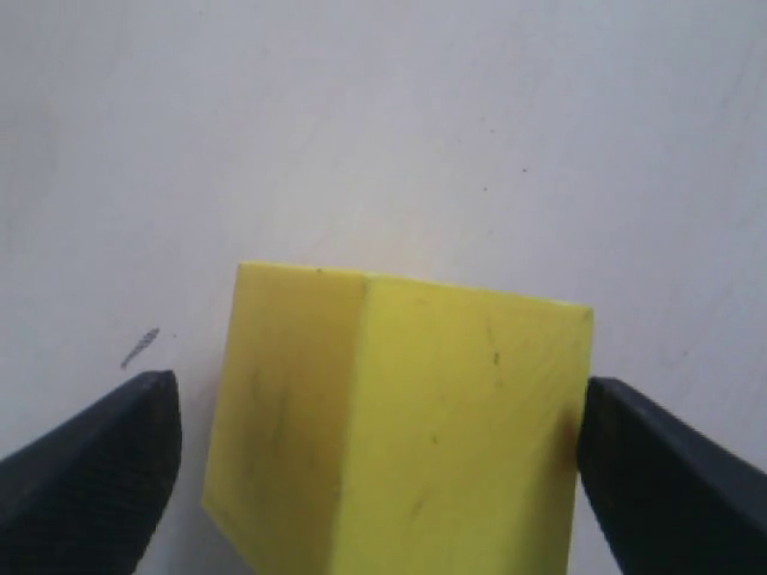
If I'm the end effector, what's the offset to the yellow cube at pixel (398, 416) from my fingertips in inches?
0.0 in right, 0.7 in up, 0.9 in back.
